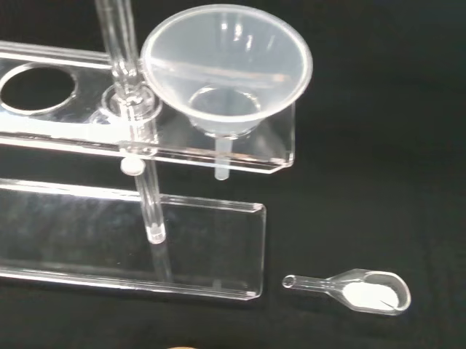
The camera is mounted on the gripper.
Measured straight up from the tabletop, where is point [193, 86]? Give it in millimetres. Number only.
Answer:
189
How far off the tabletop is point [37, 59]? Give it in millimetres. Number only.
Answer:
175
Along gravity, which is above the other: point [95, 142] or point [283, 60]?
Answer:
point [283, 60]
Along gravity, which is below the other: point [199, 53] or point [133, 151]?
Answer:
point [133, 151]
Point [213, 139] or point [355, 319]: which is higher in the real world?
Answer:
point [213, 139]
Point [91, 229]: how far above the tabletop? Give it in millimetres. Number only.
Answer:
0
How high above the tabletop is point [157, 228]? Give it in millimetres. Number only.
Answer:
31
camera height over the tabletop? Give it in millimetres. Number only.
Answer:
371
